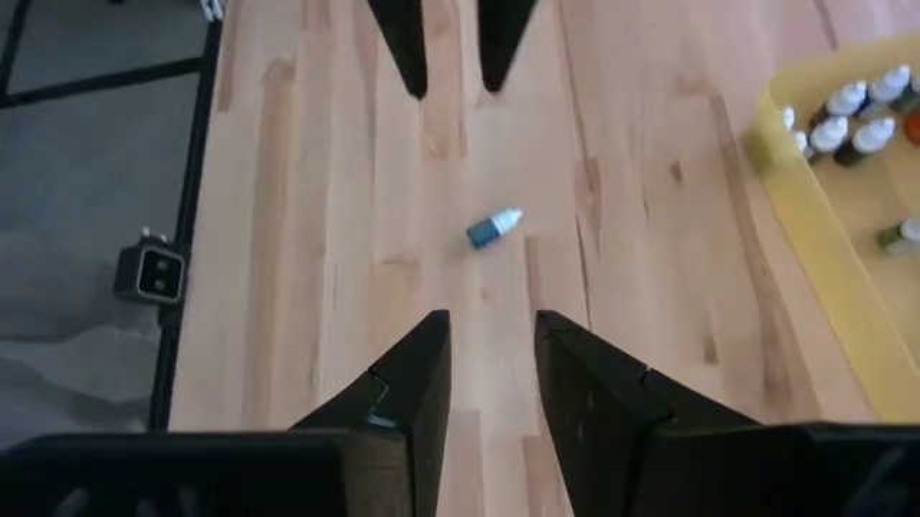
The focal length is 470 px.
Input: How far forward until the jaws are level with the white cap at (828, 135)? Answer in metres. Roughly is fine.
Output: 0.24 metres.
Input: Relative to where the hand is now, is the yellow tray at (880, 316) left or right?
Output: Right.
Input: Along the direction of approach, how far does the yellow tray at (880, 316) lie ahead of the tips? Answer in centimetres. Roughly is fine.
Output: 14 centimetres.
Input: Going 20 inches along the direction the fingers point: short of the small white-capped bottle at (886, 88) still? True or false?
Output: False.
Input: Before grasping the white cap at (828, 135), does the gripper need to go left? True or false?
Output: False.
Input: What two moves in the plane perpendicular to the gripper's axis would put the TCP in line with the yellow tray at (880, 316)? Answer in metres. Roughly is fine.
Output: Right by 0.24 metres, down by 0.07 metres.
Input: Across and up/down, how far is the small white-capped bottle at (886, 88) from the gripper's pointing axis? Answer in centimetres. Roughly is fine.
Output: Right by 29 centimetres, up by 5 centimetres.
